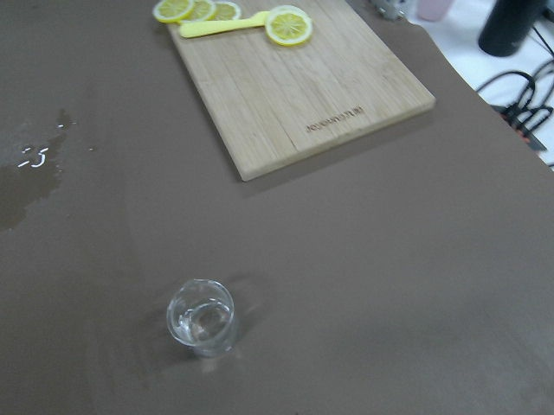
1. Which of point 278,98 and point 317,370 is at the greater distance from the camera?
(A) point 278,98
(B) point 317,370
A
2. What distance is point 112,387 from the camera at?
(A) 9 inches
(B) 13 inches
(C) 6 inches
B
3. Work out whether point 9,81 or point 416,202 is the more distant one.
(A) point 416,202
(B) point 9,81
B
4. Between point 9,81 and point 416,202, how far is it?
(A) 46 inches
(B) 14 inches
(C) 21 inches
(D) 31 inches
C
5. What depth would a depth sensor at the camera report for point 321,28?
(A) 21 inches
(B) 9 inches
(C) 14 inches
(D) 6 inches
A
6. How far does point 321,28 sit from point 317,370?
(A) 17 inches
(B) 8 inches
A
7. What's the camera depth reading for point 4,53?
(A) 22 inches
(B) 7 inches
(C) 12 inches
A
